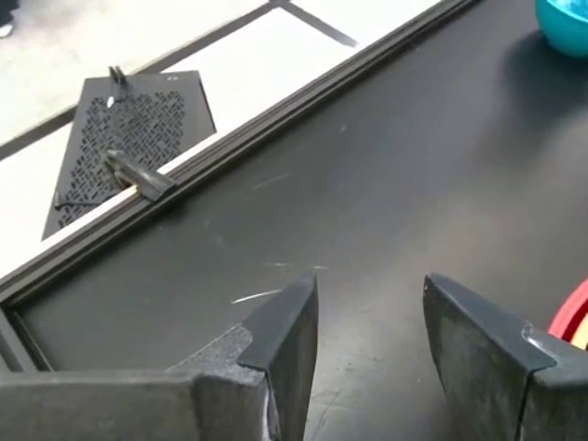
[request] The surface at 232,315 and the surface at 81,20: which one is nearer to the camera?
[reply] From the camera's viewpoint, the closer of the surface at 232,315 and the surface at 81,20 is the surface at 232,315.
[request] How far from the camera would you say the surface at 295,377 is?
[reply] From where the picture was taken, the surface at 295,377 is about 3.0 inches away.
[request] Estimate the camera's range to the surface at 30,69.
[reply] The range from the camera to the surface at 30,69 is 70.5 inches.
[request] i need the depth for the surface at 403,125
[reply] The surface at 403,125 is at a depth of 16.8 inches.
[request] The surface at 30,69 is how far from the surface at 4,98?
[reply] As the crow flies, the surface at 4,98 to the surface at 30,69 is 7.5 inches.
